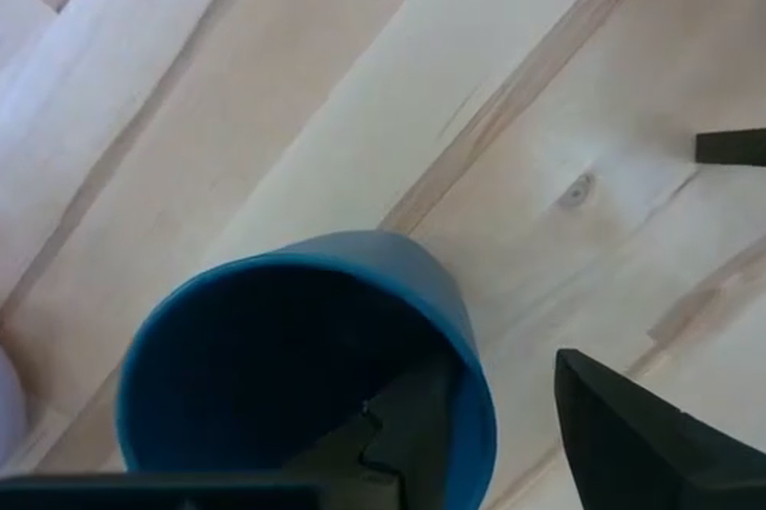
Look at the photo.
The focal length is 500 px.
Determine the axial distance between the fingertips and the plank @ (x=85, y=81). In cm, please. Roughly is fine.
10 centimeters

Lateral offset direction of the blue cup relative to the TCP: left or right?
left

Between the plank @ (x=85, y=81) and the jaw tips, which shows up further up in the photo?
the plank @ (x=85, y=81)

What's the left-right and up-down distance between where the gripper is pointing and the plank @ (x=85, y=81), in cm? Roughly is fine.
left 15 centimeters; up 6 centimeters

